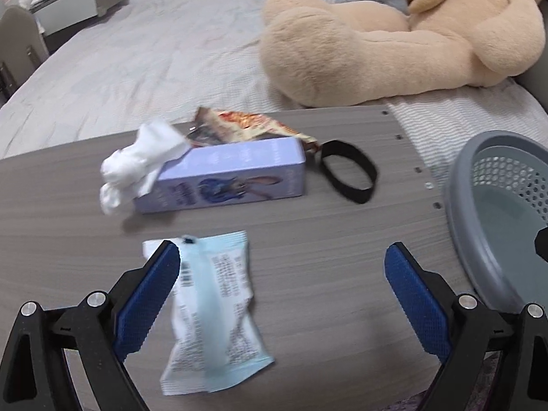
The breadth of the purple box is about 2 inches.
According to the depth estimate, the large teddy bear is 20 inches from the camera.
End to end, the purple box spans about 5 inches.
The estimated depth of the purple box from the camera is 8 inches.
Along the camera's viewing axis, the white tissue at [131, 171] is 7 inches out.
